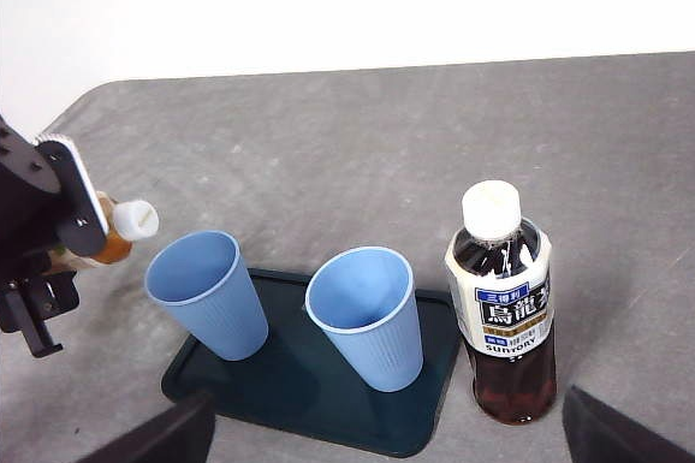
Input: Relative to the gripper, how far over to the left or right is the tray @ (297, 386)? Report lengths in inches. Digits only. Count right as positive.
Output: -3.2
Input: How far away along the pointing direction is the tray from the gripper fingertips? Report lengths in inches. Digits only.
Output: 12.1
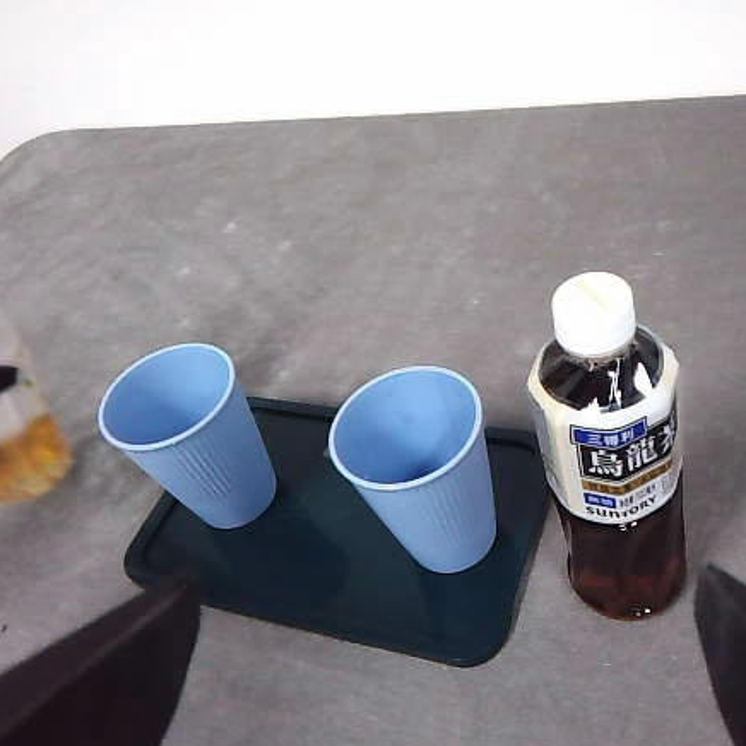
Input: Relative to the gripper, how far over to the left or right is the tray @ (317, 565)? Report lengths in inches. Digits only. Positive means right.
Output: -3.2
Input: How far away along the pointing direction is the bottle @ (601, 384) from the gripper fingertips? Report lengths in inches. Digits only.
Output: 7.0
